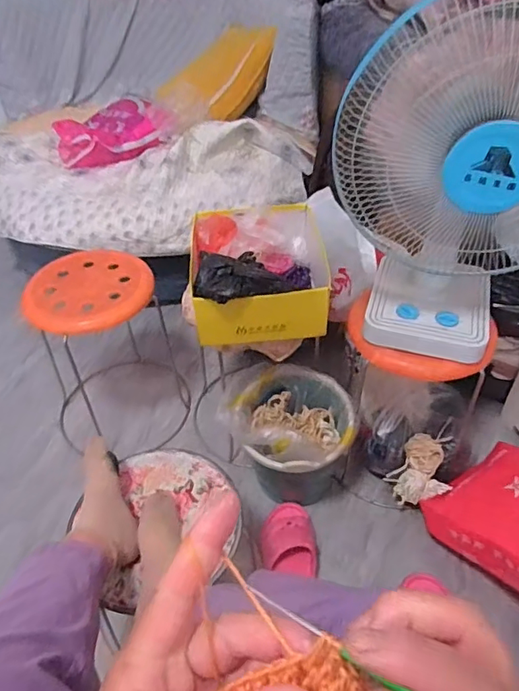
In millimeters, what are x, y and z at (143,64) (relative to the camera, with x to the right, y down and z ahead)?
(-542, -1318, 2401)

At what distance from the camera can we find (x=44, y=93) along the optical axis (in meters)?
2.223

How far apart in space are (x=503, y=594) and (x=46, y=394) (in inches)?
48.94

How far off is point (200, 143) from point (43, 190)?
53.2 cm

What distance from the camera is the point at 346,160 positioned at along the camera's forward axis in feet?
2.623

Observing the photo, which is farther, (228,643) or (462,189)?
(462,189)

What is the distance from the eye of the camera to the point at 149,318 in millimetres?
1661

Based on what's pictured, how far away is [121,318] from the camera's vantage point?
3.615ft

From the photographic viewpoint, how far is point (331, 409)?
3.726 feet

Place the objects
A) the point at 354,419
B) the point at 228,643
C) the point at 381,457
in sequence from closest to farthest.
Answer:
the point at 228,643 → the point at 354,419 → the point at 381,457

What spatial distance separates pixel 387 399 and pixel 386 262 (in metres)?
0.339

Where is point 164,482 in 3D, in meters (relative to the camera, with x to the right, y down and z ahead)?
(-0.171, 0.246, 0.917)

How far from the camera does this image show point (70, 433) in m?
1.377

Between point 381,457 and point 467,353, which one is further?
point 381,457

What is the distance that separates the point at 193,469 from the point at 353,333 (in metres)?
0.404

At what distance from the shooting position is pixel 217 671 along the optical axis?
0.209 metres

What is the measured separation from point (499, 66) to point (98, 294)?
3.228ft

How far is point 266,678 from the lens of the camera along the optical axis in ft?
0.640

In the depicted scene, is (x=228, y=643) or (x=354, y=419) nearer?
(x=228, y=643)

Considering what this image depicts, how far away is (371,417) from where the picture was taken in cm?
122.5

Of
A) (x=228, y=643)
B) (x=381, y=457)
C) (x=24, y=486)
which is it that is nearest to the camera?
(x=228, y=643)

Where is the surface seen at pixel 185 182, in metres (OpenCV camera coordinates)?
(-0.232, -0.509, 1.604)

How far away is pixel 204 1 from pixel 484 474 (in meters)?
2.361
